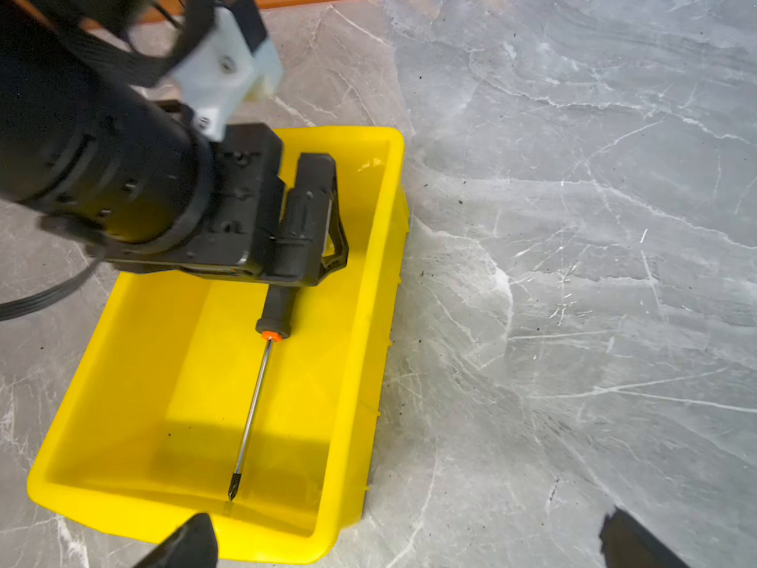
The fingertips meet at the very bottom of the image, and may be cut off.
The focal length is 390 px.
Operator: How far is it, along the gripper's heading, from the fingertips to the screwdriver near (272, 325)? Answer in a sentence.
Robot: In the gripper's forward direction, the gap from the tips to the screwdriver near (272, 325) measures 0.198m.
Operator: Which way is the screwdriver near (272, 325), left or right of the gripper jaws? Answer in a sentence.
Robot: In this image, the screwdriver near (272, 325) sits on the gripper's left.
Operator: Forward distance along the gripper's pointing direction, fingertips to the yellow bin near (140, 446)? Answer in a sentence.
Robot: The axial distance from the jaws to the yellow bin near (140, 446) is 0.151m.
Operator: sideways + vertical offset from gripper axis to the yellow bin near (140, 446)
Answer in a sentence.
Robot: The alignment correction needed for the yellow bin near (140, 446) in gripper coordinates is 0.200m to the left and 0.119m down.
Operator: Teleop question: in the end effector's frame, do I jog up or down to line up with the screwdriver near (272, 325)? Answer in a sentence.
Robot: In the gripper frame, pointing straight at the screwdriver near (272, 325) requires the gripper to move down.
